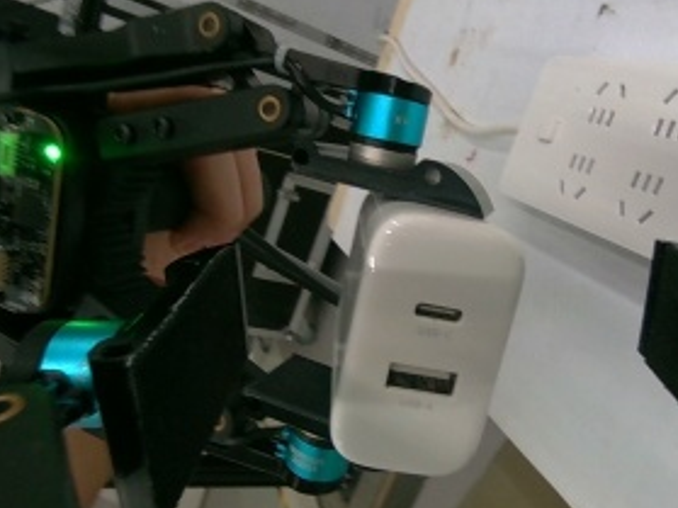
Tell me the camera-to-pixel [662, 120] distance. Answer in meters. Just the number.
0.222
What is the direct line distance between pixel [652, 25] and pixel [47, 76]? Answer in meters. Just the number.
0.296
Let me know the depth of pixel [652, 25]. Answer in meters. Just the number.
0.270
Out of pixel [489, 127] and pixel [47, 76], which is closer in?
pixel [47, 76]
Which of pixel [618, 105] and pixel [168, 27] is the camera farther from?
pixel [618, 105]
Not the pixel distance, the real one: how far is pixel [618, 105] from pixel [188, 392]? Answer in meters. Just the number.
0.243
